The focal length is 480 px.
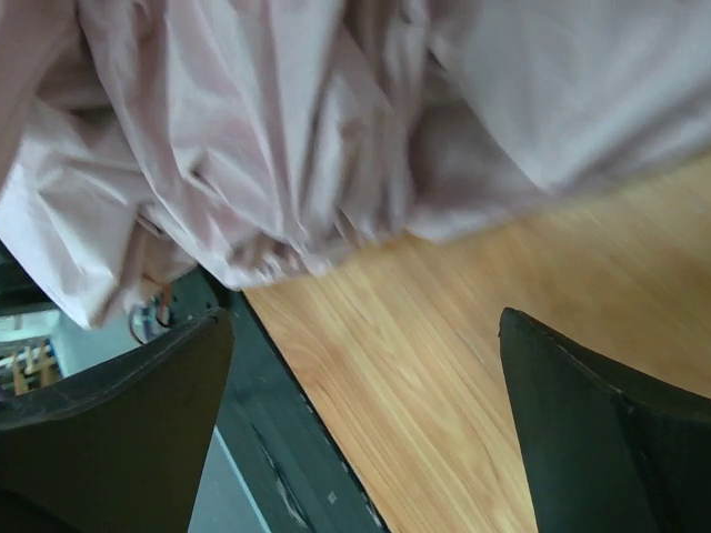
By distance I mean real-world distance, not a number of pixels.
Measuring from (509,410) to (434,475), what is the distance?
5.9 centimetres

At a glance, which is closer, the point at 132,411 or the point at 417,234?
the point at 132,411

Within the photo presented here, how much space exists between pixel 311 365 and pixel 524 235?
0.502 feet

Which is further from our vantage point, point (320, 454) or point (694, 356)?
point (320, 454)

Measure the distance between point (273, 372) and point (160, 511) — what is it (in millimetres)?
203

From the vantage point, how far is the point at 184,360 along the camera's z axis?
0.367 feet

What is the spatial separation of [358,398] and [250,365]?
10.1 centimetres

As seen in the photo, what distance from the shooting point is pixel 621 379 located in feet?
0.275

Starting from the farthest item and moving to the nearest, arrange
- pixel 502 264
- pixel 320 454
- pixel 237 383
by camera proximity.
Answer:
1. pixel 237 383
2. pixel 320 454
3. pixel 502 264

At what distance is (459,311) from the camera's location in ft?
0.621

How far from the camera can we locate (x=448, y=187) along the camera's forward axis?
170 millimetres

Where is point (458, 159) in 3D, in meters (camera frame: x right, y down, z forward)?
(0.036, -0.038, 0.167)

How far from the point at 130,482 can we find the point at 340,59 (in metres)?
0.111

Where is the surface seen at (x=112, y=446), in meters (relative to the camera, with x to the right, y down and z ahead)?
(-0.041, 0.030, 0.080)

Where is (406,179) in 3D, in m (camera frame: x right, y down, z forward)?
(0.017, -0.029, 0.160)

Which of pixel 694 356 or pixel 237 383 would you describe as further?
pixel 237 383

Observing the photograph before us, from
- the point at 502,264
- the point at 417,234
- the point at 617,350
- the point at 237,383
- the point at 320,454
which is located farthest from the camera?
the point at 237,383

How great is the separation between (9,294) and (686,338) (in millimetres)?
323

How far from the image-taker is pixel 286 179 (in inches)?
5.61

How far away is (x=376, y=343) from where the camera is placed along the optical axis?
229 mm

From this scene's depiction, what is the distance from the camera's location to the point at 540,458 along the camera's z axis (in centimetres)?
10.8

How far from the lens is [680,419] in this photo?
59 mm

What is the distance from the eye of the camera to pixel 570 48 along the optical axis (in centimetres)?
13.1
